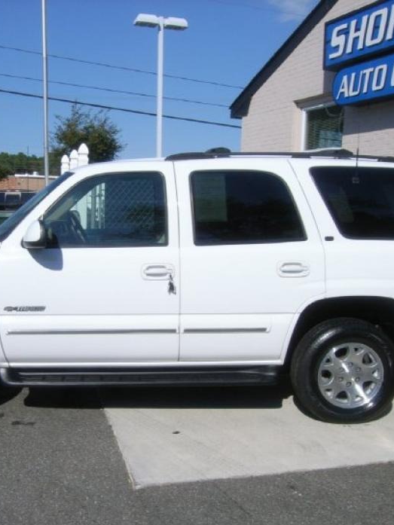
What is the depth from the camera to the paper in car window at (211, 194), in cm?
467.2
